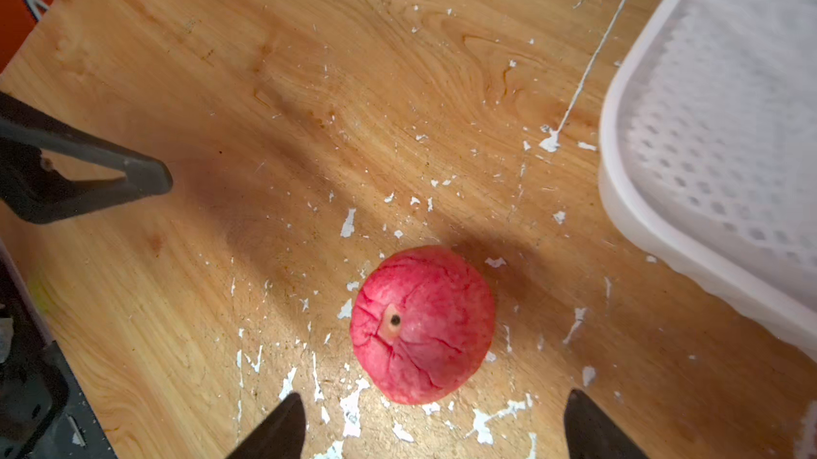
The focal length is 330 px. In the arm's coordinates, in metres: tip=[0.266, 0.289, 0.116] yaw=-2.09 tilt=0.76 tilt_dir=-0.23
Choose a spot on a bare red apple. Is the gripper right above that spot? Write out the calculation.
Bare red apple: pixel (422, 325)
Spot straight below the gripper: (468, 379)
Gap right in the image ≈ -0.017 m
Gap up in the image ≈ 0.021 m
Image right, in the arm's axes = (cos(yaw), sin(yaw)) = (cos(-2.09), sin(-2.09)) = (-0.496, -0.868)
Image up, in the arm's axes = (-sin(yaw), cos(yaw)) = (0.868, -0.496)
Move = gap right * image right + gap up * image up = -0.017 * (-0.496, -0.868) + 0.021 * (0.868, -0.496) = (0.027, 0.004) m
New position = tip + move = (0.266, 0.289) + (0.027, 0.004) = (0.293, 0.293) m
Length of the move = sqrt(0.027^2 + 0.004^2) = 0.027 m
Lined up (within 0.02 m)? 0.027 >= 0.02, so no
